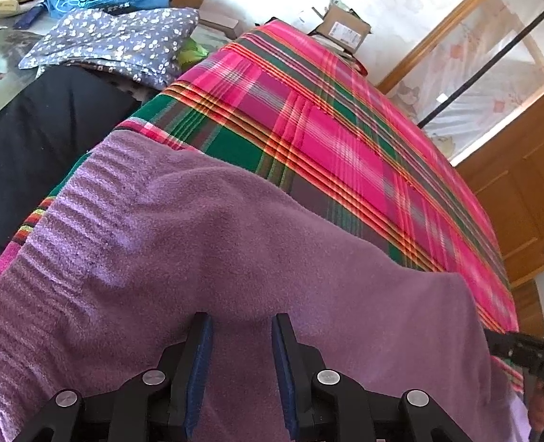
Quick check: how far is the point at (192, 240) from the point at (371, 44)? [cm] Leave out the unit.
Answer: 142.7
Which lies at the greater depth: the point at (232, 106) or the point at (267, 437)?
Answer: point at (232, 106)
What's nearer the camera in this picture, the point at (371, 44) or the point at (272, 260)?
Answer: point at (272, 260)
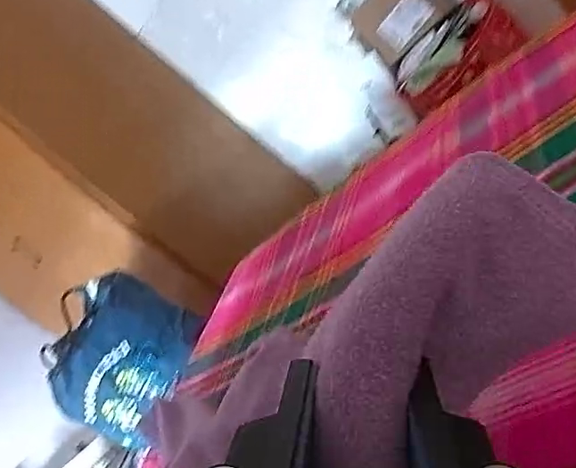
Quick check: how far is the point at (485, 421) from the point at (185, 381)? [cm] Leave out the unit.
Answer: 46.5
Which lies at the greater depth: the point at (344, 365) or the point at (404, 207)?
Answer: point at (404, 207)
What's nearer the camera in this picture, the point at (185, 381) or the point at (436, 155)?
Answer: point at (436, 155)
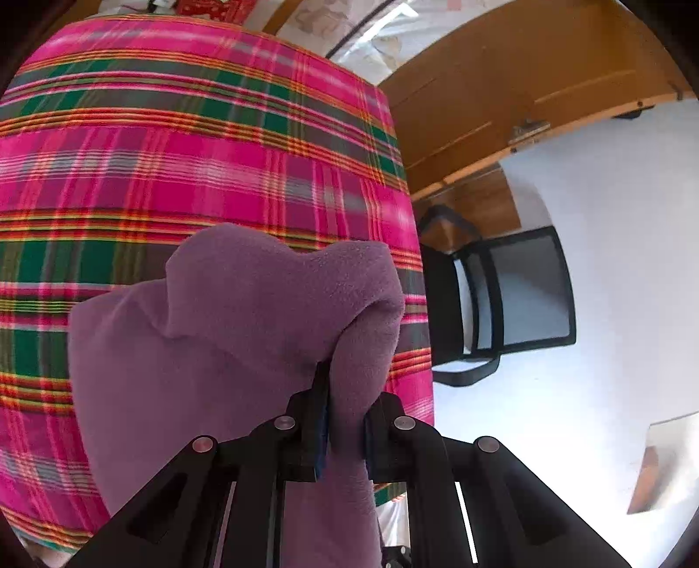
Quick check: how far is the point at (520, 427) from the point at (158, 439)? [cm] Leave out the unit.
Answer: 112.6
Which lies at the greater depth: the point at (520, 427) or the point at (295, 171)?
Answer: point at (520, 427)
What's nearer the camera in this picture, the point at (286, 418) or the point at (489, 417)?
Answer: point at (286, 418)
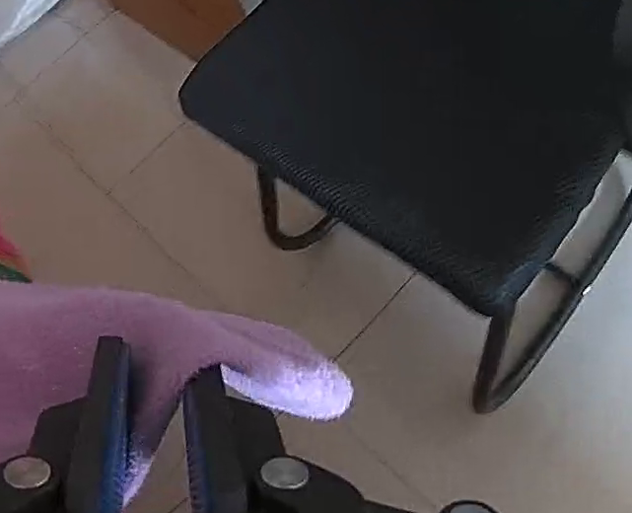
Quick check: how far is the point at (92, 85) from the point at (392, 32)? [cm] Leave out the unit.
Answer: 97.8
Which lies at the greater depth: the point at (171, 231) or the point at (105, 12)?
Answer: point at (105, 12)
What's nearer the camera in this picture, the point at (289, 494) or the point at (392, 32)?
Answer: point at (289, 494)
